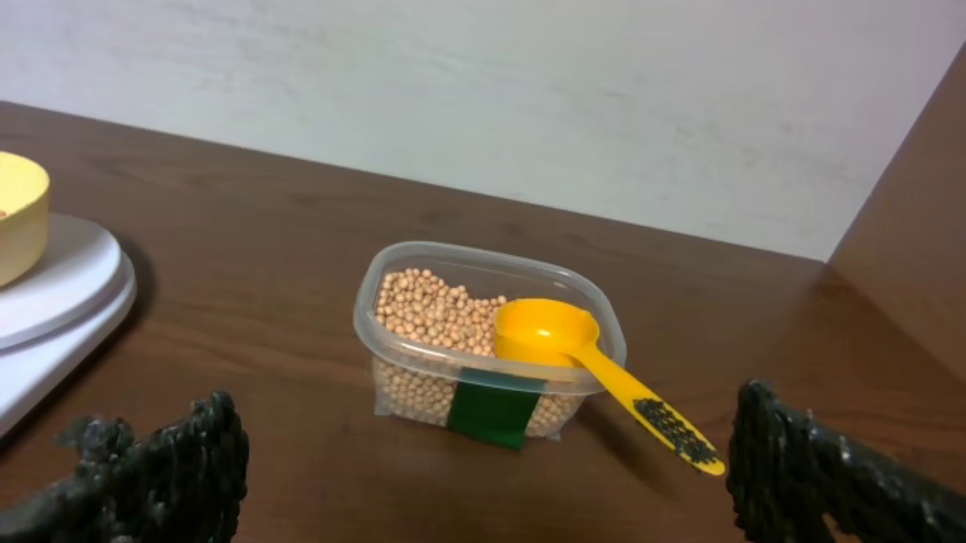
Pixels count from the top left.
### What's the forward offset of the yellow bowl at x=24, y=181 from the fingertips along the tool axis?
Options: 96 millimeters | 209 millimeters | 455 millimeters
209 millimeters

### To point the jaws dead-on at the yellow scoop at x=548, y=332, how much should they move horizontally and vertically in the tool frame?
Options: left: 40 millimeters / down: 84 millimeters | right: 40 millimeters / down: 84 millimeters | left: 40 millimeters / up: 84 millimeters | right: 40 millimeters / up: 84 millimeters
right: 40 millimeters / down: 84 millimeters

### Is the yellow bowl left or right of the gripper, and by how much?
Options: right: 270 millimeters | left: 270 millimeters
left: 270 millimeters

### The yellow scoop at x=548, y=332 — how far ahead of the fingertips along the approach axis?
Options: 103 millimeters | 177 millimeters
177 millimeters

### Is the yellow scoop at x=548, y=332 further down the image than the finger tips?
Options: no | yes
no

